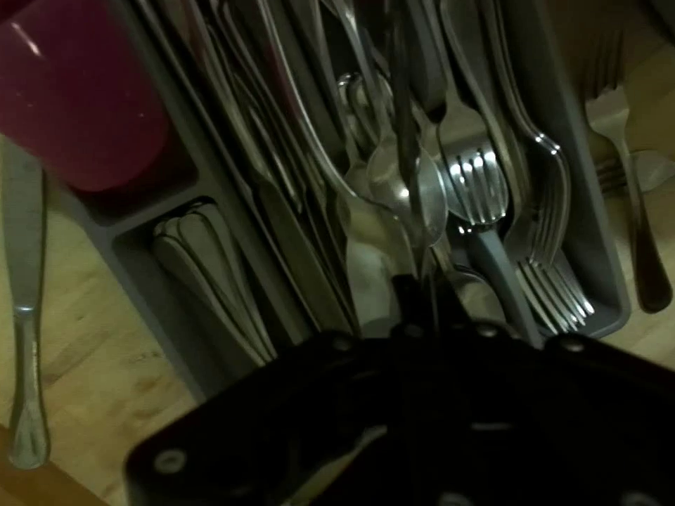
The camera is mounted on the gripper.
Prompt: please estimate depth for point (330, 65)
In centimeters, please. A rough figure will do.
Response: Roughly 28 centimeters from the viewpoint.

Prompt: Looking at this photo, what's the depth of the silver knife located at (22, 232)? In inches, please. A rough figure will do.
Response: 12 inches from the camera.

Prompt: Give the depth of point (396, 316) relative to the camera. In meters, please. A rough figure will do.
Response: The depth is 0.15 meters.

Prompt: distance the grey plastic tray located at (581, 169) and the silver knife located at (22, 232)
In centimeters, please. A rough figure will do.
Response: They're about 32 centimeters apart.

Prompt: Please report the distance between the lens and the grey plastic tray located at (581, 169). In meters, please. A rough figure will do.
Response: Roughly 0.28 meters from the viewpoint.

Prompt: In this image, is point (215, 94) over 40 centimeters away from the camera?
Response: No.

